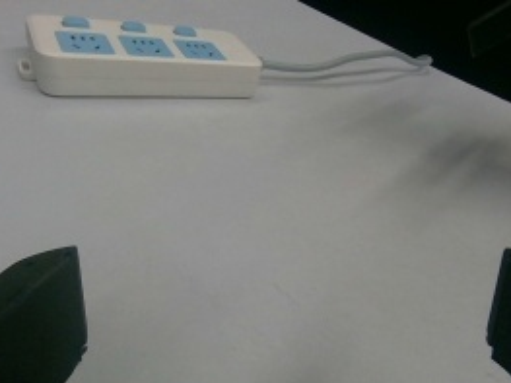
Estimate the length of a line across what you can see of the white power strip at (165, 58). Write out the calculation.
Real span ≈ 16.7 cm
Opposite edges: (30, 54), (261, 61)
Span in the image = √((261 - 30)² + (61 - 54)²) = 231 px
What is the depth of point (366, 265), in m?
0.239
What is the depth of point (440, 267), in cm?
25.4
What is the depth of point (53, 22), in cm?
29.7
